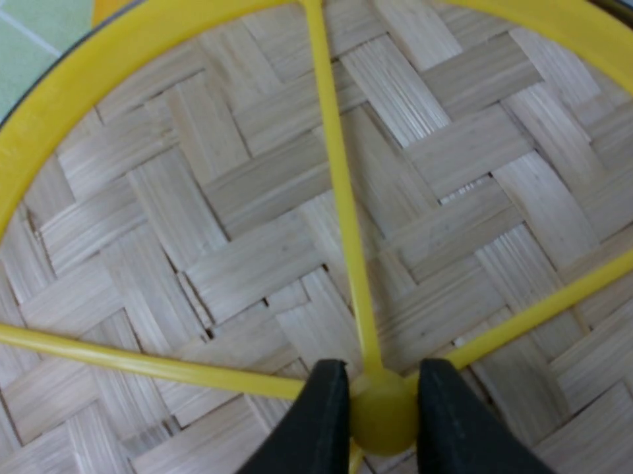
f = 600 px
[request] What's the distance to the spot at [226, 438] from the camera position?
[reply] 13.0 cm.
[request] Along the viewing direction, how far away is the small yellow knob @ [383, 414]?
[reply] 11.0 cm.
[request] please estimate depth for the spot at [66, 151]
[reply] 14.9 cm.
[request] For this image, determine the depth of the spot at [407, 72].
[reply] 13.9 cm.
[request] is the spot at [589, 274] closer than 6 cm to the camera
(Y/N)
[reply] N.
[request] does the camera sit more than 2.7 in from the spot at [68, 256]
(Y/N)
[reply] Y.
